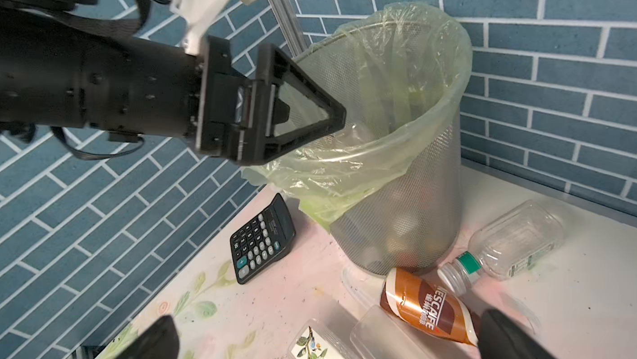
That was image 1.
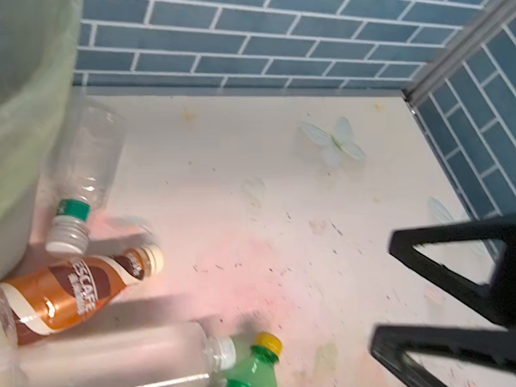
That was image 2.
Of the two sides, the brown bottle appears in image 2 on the left.
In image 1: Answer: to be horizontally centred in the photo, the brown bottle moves left.
